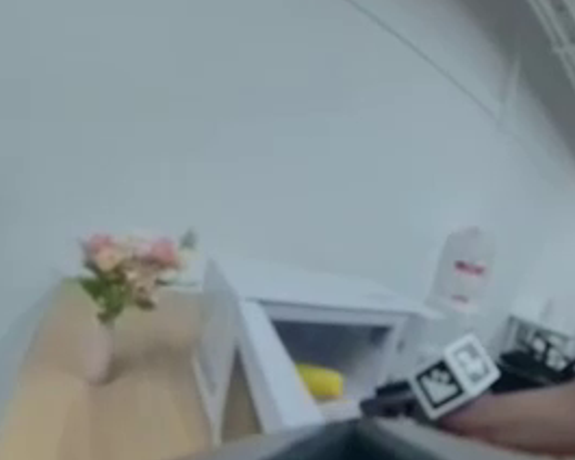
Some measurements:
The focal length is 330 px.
depth reading for the surface at (50, 120): 0.912 meters
the surface at (565, 111) vs the surface at (77, 411) closest: the surface at (77, 411)
the microwave at (298, 337) distance from viewpoint: 0.799 meters
